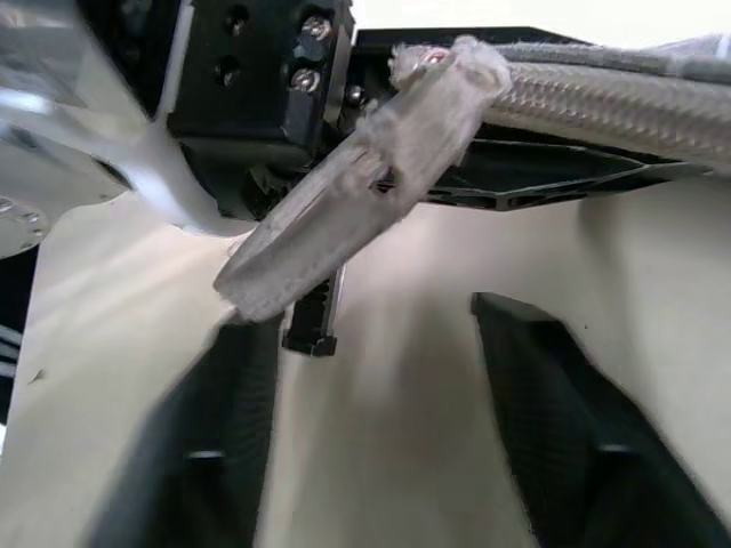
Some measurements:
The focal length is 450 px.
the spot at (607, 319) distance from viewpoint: 0.096 metres
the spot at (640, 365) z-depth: 0.089 metres
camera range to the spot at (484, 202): 0.083 metres
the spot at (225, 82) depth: 0.074 metres
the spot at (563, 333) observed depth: 0.075 metres
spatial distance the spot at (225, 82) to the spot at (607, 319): 0.088 metres
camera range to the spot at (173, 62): 0.073 metres
